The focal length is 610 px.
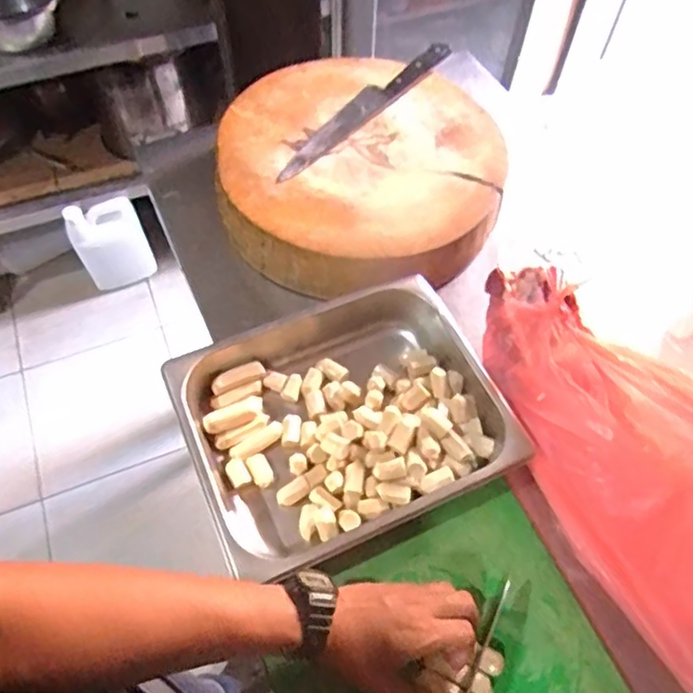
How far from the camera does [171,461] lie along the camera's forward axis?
1540 millimetres

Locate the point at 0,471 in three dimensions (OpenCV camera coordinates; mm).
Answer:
(-866, 313, 1522)

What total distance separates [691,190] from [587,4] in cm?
73.4

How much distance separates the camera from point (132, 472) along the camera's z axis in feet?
5.018

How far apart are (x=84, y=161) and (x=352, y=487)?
4.738 ft

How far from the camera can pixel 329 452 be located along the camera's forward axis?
2.116 feet

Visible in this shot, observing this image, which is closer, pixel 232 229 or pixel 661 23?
pixel 232 229

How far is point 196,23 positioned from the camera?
135.8 cm

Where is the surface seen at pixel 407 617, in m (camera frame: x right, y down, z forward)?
(0.051, 0.226, 0.509)

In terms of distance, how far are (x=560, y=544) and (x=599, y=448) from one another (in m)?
0.118

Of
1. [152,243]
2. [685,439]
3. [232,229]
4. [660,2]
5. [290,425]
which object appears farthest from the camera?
[660,2]

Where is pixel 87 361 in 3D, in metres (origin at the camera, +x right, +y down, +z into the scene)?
(-0.731, 0.043, 1.714)

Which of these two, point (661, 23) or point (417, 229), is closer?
point (417, 229)

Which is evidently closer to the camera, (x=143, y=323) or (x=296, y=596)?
(x=296, y=596)

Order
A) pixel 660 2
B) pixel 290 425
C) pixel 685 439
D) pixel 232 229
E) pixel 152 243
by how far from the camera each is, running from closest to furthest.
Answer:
pixel 685 439, pixel 290 425, pixel 232 229, pixel 152 243, pixel 660 2

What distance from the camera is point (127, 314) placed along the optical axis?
176.9cm

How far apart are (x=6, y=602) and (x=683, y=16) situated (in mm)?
2457

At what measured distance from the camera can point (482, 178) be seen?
78.5 cm

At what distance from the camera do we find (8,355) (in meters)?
1.700

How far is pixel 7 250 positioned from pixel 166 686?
62.88 inches

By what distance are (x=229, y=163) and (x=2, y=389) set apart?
4.010 feet

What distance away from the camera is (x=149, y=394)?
1.650m

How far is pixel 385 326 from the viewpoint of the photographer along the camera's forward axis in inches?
29.12
